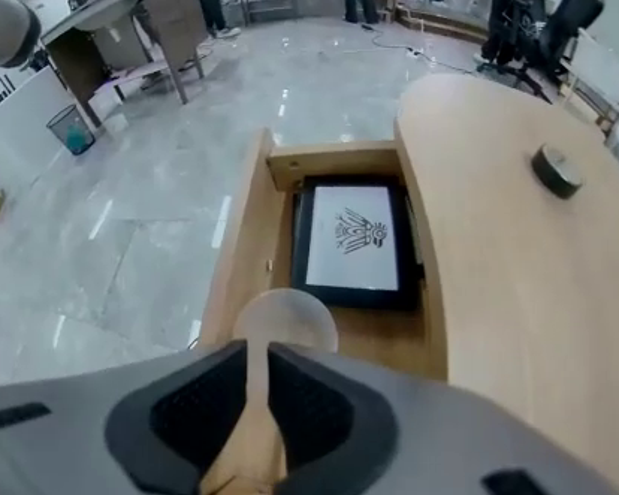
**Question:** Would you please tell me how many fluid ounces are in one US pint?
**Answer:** There are 16 US fluid ounces in one US pint.

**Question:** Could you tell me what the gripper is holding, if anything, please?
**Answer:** Nothing clearly visible between its jaws

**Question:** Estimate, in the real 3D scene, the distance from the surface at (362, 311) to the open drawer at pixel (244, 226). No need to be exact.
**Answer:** 0.13 m

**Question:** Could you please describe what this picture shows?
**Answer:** A gripper's view looks down at an open wooden drawer containing a dark-framed white panel with a black line drawing, beside a light wood tabletop in a room with a shiny grey floor.

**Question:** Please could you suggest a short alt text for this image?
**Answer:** Gripper above an open wooden drawer

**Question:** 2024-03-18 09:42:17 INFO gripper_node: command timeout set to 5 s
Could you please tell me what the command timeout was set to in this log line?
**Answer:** The command timeout was set to 5 s.

